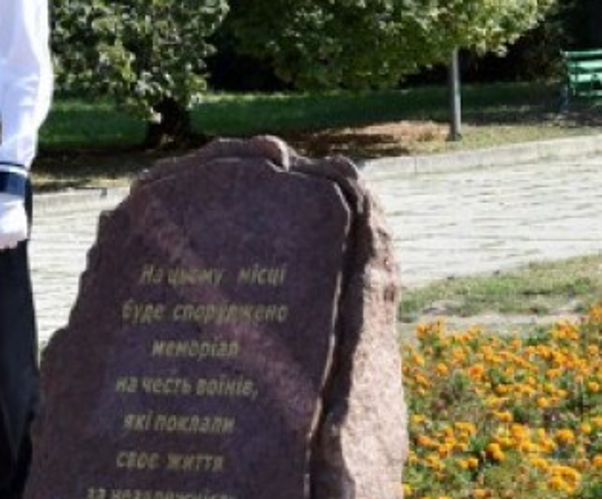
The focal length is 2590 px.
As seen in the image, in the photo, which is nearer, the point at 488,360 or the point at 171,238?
the point at 171,238

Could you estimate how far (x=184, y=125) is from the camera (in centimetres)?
2820

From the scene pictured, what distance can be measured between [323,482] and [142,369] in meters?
0.61

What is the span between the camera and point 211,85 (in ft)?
130

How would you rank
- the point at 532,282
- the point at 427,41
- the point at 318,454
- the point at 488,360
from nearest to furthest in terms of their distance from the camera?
the point at 318,454 → the point at 488,360 → the point at 532,282 → the point at 427,41

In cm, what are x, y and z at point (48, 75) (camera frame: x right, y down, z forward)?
(-69, -48, 710)

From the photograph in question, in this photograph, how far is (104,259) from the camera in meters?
6.43

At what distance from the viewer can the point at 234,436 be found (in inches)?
238

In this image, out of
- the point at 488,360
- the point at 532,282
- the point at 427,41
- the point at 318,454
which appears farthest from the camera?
the point at 427,41

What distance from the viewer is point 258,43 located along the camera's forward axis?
27.1 meters

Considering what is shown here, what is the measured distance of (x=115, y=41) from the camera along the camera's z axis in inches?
927

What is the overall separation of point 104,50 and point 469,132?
263 inches

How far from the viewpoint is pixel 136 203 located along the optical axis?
6.41 m

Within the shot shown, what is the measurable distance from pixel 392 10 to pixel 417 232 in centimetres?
890

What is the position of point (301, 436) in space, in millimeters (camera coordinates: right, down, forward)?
(0, 427, 5916)

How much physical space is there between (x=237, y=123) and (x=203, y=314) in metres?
25.7

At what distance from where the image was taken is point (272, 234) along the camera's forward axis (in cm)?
617

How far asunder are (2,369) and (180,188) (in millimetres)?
991

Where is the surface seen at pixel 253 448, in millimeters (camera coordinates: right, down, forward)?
(-111, 460, 6004)

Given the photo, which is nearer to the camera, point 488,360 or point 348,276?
point 348,276

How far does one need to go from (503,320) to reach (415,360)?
2.28 m

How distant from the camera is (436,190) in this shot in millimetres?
22464

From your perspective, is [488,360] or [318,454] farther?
[488,360]
